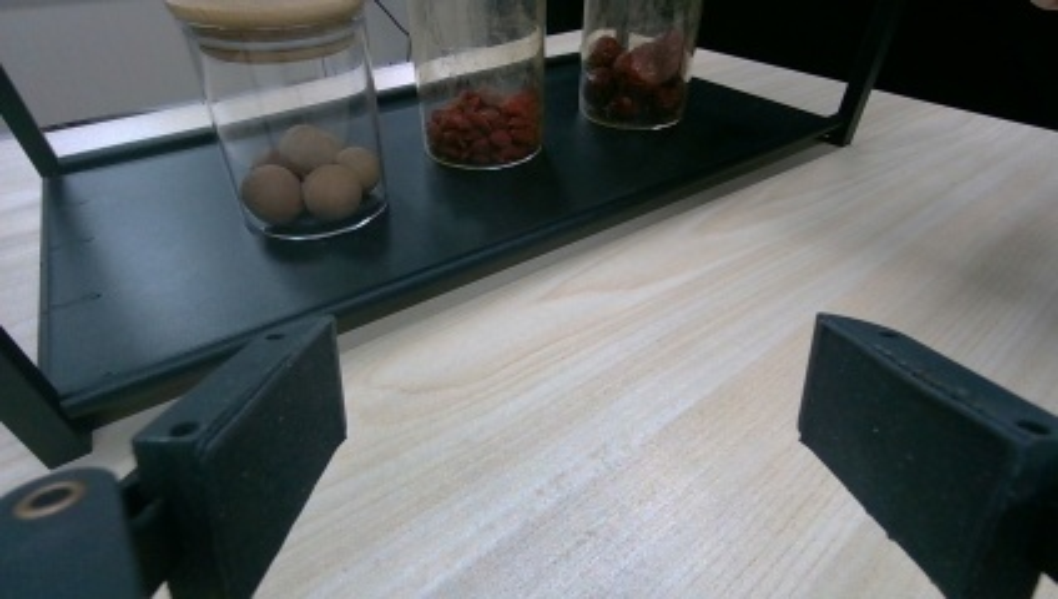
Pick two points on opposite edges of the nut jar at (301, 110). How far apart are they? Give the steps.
True size ≈ 5.8 cm
Edges: (215, 124), (372, 99)
Size in pixels = √((372 − 215)² + (124 − 99)²) = 159 px
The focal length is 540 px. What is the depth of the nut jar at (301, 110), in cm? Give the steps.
Depth = focal length × true size ÷ size in pixels = 540 × 5.8 ÷ 159 = 19.7 cm
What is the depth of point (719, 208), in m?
0.262
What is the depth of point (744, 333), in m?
0.191
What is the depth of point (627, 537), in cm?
13.2
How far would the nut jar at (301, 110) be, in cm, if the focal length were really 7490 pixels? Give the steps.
Depth = focal length × true size ÷ size in pixels = 7490 × 5.8 ÷ 159 = 273.2 cm
